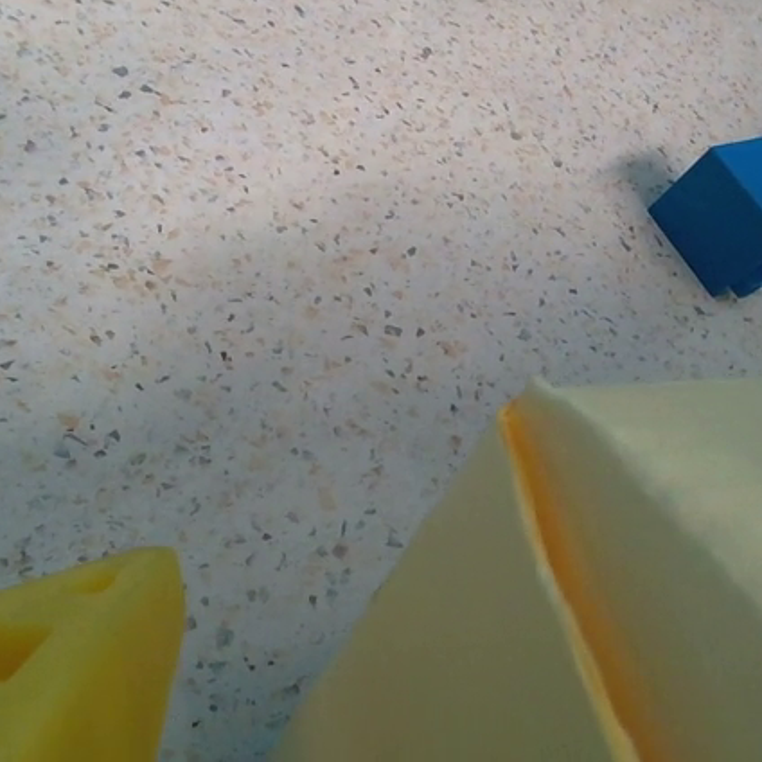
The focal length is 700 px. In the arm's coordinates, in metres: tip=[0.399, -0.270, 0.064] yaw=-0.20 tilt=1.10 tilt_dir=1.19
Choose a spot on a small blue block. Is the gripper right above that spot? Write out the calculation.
Small blue block: pixel (741, 214)
Where the gripper would land: (361, 586)
Gap right in the image ~ 0.133 m
Gap up in the image ~ 0.129 m
Image right, in the arm's axes = (cos(yaw), sin(yaw)) = (cos(-0.20), sin(-0.20)) = (0.980, -0.199)
Image up, in the arm's axes = (-sin(yaw), cos(yaw)) = (0.199, 0.980)
Move = gap right * image right + gap up * image up = 0.133 * (0.980, -0.199) + 0.129 * (0.199, 0.980) = (0.156, 0.100) m
New position = tip + move = (0.399, -0.270) + (0.156, 0.100) = (0.555, -0.170) m
Distance to move = sqrt(0.156**2 + 0.100**2) = 0.185 m
Lined up (within 0.02 m)? 0.185 >= 0.02, so no
